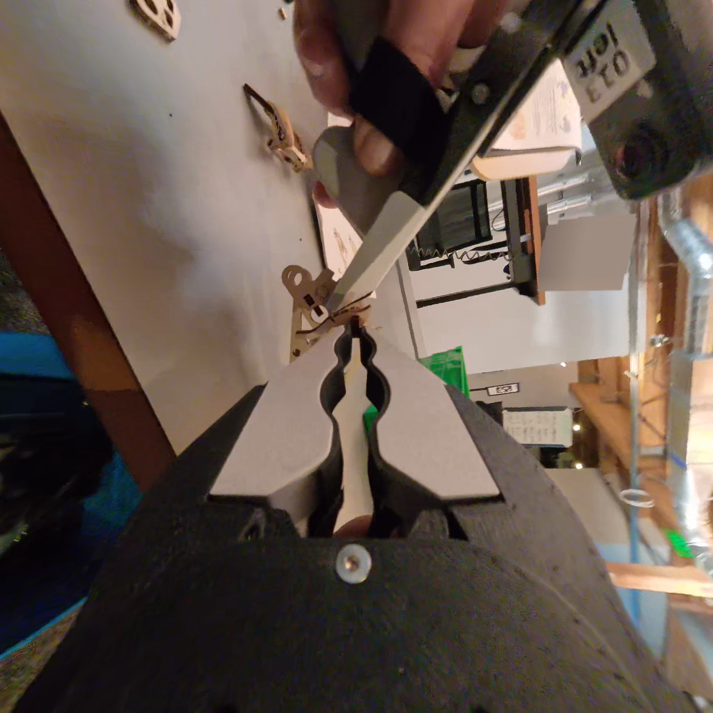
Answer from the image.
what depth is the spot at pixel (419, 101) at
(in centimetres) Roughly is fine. About 11 centimetres from the camera.
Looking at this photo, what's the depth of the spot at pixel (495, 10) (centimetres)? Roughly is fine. Roughly 12 centimetres from the viewpoint.
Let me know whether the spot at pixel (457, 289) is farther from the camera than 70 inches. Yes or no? Yes.
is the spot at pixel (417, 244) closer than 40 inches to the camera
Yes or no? No.
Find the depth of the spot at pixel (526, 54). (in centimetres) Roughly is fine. That's 9 centimetres.
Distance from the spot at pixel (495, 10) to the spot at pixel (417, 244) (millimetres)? That's roughly 2336 millimetres.
